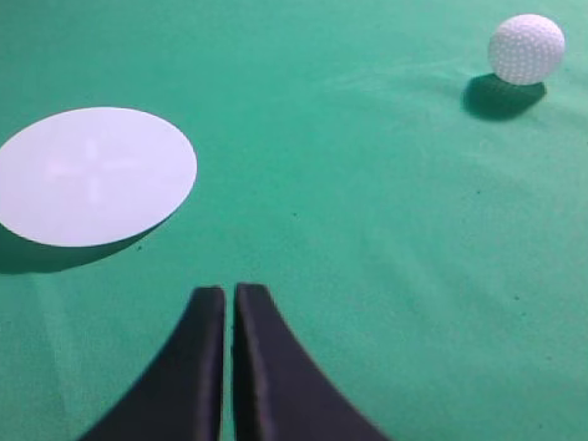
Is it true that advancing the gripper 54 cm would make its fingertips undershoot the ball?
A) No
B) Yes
A
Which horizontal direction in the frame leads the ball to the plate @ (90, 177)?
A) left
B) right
A
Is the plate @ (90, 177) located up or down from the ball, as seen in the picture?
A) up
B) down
B
